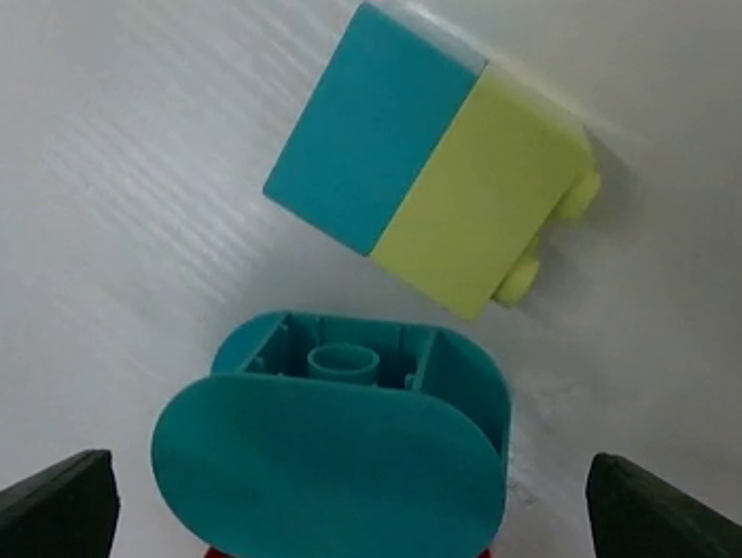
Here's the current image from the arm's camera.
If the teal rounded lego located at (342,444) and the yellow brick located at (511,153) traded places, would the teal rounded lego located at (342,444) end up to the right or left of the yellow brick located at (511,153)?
right

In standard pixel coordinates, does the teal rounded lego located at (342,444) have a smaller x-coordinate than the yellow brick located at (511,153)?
yes

